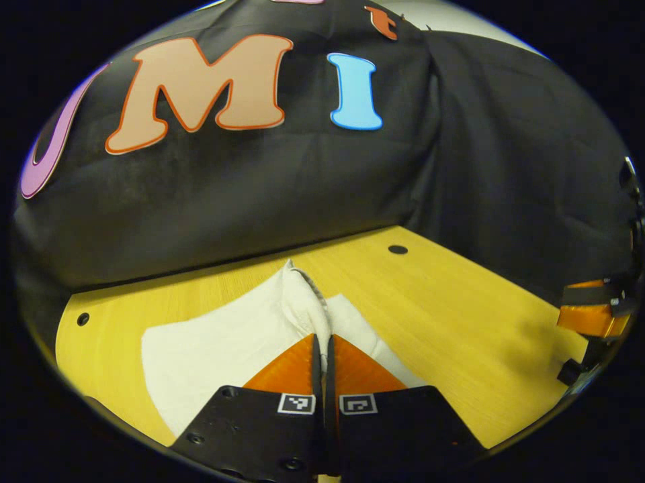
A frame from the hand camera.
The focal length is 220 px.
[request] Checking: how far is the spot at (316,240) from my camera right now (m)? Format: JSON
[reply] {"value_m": 0.518}
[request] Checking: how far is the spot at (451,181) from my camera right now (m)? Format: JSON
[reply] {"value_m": 0.625}
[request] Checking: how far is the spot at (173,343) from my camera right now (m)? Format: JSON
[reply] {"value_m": 0.208}
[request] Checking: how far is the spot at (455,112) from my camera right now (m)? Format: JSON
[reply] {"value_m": 0.467}
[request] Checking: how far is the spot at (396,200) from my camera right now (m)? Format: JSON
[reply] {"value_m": 0.574}
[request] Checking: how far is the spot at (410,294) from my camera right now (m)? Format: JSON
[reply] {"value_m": 0.350}
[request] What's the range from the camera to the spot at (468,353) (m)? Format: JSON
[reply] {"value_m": 0.212}
